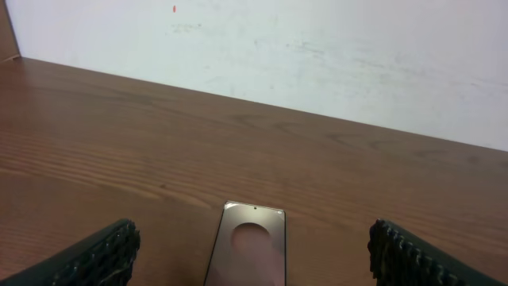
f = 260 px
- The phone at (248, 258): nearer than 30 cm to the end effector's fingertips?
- yes
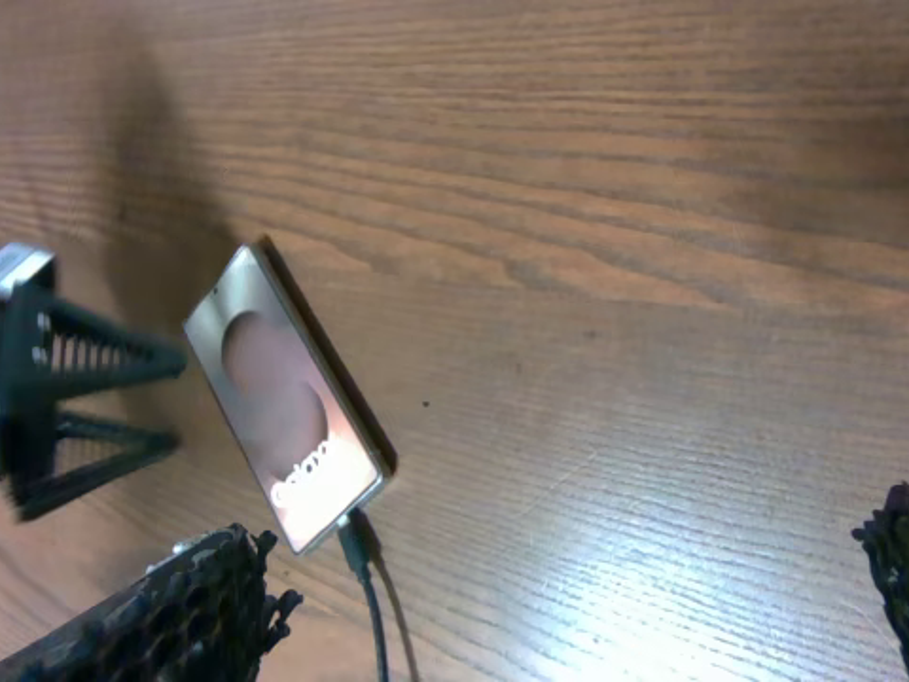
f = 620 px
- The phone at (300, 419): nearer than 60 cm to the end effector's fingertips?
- yes
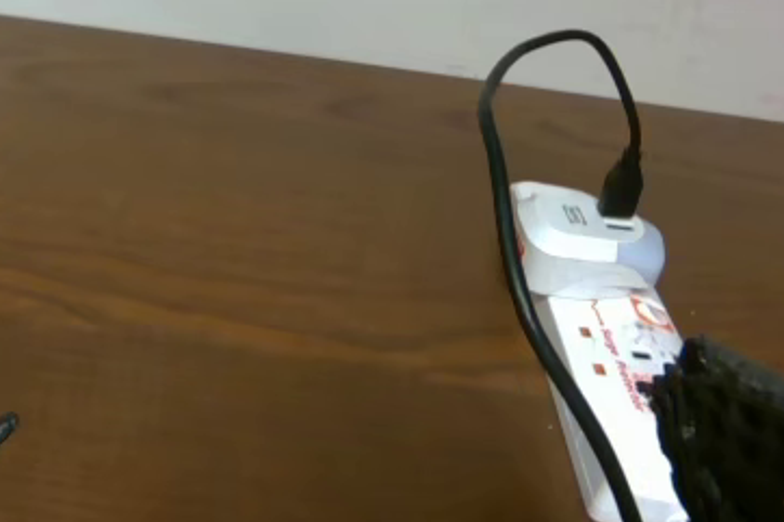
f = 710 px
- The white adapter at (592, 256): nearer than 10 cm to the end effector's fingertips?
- no
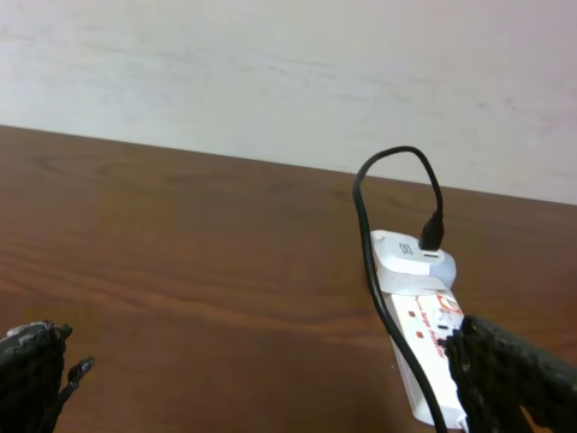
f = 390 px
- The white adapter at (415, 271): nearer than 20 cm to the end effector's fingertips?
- no
